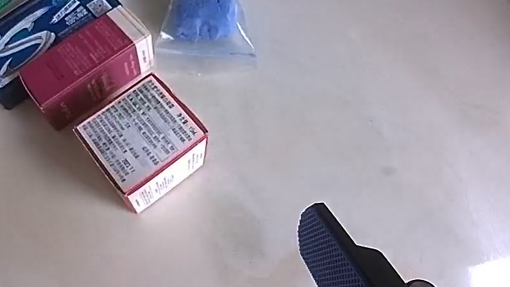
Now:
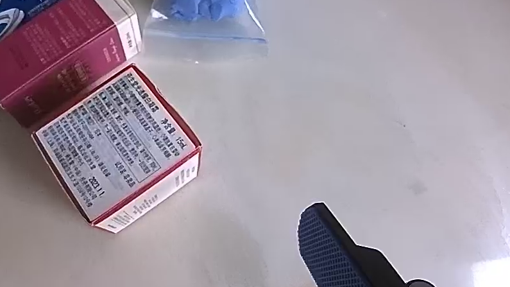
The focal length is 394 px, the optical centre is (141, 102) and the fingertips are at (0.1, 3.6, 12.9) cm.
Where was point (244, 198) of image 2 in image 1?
[244, 182]
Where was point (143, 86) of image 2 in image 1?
[161, 89]
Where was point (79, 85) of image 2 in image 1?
[104, 94]
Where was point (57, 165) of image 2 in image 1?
[96, 151]
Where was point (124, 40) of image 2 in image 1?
[141, 56]
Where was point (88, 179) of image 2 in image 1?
[121, 160]
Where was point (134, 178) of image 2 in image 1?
[158, 158]
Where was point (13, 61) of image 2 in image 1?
[50, 73]
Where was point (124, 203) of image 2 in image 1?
[150, 179]
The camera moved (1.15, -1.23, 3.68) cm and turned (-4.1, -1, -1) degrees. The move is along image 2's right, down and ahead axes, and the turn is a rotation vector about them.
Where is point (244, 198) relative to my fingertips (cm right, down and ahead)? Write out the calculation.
In image 1: (244, 182)
Lens distortion: small
With the camera's turn undone = (244, 182) rotated by (4.1, 1, 1) degrees = (249, 155)
Parallax in y = 155 - 198 = -43 px
Pixels from centre = 155 - 102 = 53 px
Depth = (focal length · move down - pixels from centre · move ahead) / parallax = (394 · (-1.23) - 53 · 3.68) / (-43) = (-484.62 - 195.04) / (-43) = -679.66 / (-43) = 15.8 cm
Right of the camera ≈ 4.3 cm
Down from the camera ≈ 4.0 cm
From the fingertips = (right, down, depth) - fingertips = (4.3, 4.0, 15.8) - (0.1, 3.6, 12.9) = (4.2, 0.4, 2.9) cm
Between the fingers? no
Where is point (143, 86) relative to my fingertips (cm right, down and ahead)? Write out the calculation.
In image 1: (161, 89)
Lens distortion: small
With the camera's turn undone = (161, 89) rotated by (4.1, 1, 1) degrees = (168, 61)
Parallax in x = 168 - 143 = 25 px
Pixels from centre = 168 - 141 = 27 px
Depth = (focal length · move right - pixels from centre · move ahead) / parallax = (394 · 1.15 - 27 · 3.68) / 25 = (453.1 - 99.36) / 25 = 353.74 / 25 = 14.1 cm
Right of the camera = (x - centre x) · depth / focal length = (143 - 141) · 14.1 / 394 = 0.1 cm
Down from the camera = (y - centre y) · depth / focal length = (86 - 102) · 14.1 / 394 = -0.6 cm
From the fingertips = (right, down, depth) - fingertips = (0.1, -0.6, 14.1) - (0.1, 3.6, 12.9) = (0.0, -4.2, 1.2) cm
Between the fingers? no
